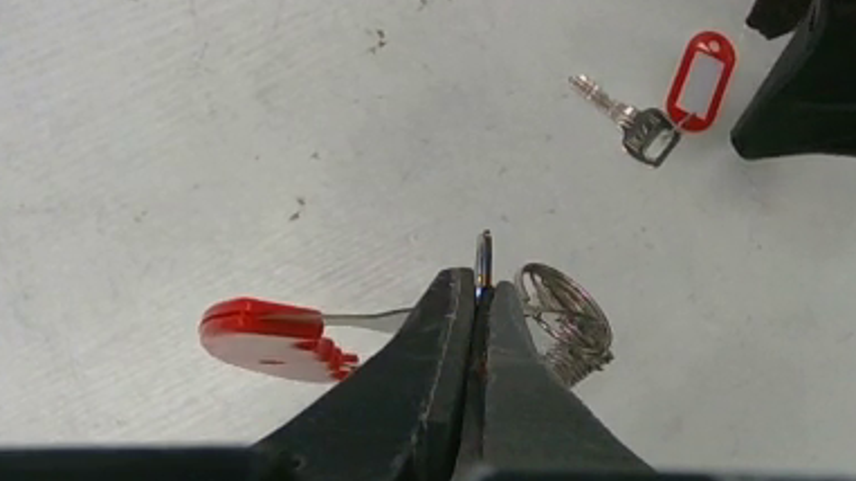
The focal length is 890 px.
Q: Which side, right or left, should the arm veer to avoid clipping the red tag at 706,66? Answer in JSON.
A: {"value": "left"}
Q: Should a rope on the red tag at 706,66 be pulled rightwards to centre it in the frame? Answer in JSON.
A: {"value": "no"}
